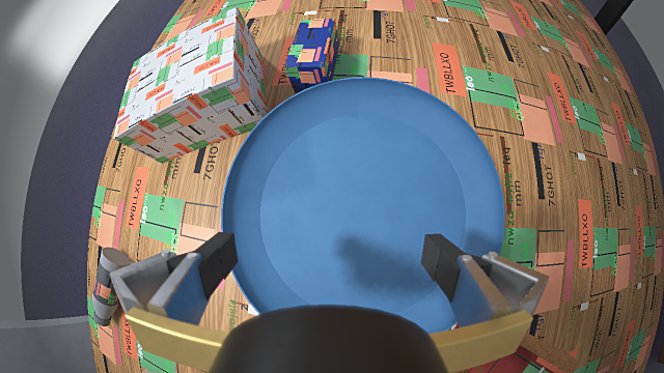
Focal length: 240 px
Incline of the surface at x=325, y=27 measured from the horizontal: 0 deg
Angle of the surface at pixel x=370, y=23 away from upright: 90 deg
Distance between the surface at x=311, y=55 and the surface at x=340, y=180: 13 cm
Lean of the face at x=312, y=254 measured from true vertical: 90 deg
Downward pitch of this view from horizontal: 75 deg
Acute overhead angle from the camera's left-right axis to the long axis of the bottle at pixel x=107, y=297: 63 deg
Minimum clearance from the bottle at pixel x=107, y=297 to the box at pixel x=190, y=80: 14 cm
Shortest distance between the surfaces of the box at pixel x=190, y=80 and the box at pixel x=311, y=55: 4 cm
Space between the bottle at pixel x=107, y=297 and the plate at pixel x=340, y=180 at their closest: 18 cm
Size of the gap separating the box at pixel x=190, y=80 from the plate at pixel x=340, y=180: 1 cm
